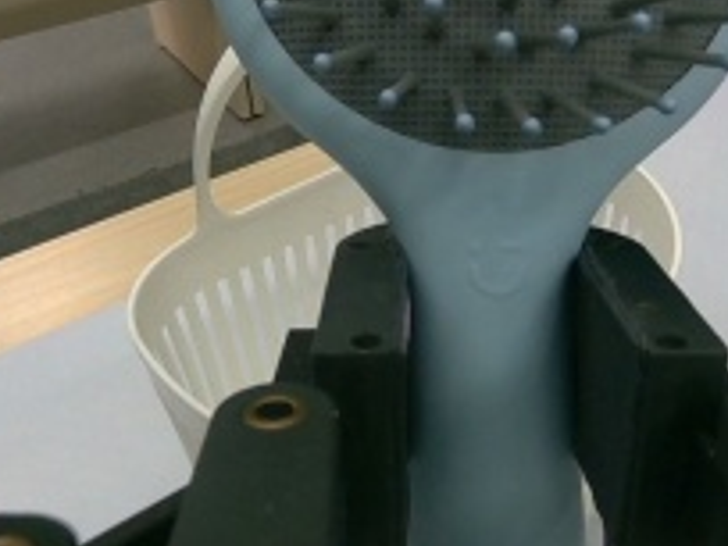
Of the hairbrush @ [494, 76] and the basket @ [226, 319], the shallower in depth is the hairbrush.
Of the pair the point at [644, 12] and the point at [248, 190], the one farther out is the point at [248, 190].
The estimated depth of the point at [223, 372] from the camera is 26.0 cm.
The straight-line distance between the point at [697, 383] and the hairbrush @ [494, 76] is 3.9 cm.
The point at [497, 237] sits 8.9 cm from the camera.
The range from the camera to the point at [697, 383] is 7.4 cm.
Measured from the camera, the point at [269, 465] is 6.5 cm away.
